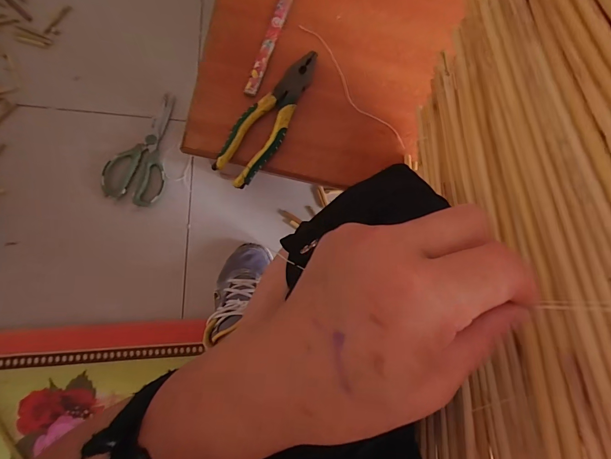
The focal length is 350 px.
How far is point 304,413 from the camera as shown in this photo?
0.125 m

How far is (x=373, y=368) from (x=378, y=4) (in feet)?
1.637

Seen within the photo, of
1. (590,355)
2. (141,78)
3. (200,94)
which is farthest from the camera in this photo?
(141,78)

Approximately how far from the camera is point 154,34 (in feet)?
2.386

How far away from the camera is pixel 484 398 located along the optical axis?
248mm

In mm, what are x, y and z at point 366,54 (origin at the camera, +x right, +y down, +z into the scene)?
(81, -230, 456)

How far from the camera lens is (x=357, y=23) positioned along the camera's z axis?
45.8 cm

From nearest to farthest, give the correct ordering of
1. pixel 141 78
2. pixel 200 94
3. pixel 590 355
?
pixel 590 355
pixel 200 94
pixel 141 78

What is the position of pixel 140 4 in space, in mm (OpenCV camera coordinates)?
(-337, -459, 705)

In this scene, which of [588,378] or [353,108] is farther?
[353,108]

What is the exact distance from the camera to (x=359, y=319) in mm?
113

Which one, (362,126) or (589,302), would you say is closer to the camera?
(589,302)

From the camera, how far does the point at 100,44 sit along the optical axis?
659 mm

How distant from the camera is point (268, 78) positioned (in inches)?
16.84

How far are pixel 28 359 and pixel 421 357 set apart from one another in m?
0.703

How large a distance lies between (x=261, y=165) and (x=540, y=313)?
30.9cm

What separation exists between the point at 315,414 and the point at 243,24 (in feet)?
1.477

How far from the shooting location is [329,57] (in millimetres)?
444

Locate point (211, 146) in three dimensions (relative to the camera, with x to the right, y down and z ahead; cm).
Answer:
(-11.6, -10.3, 42.6)

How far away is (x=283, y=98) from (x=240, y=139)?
0.072 metres

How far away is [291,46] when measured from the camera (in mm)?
434

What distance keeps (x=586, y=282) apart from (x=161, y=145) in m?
0.643

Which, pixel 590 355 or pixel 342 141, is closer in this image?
pixel 590 355
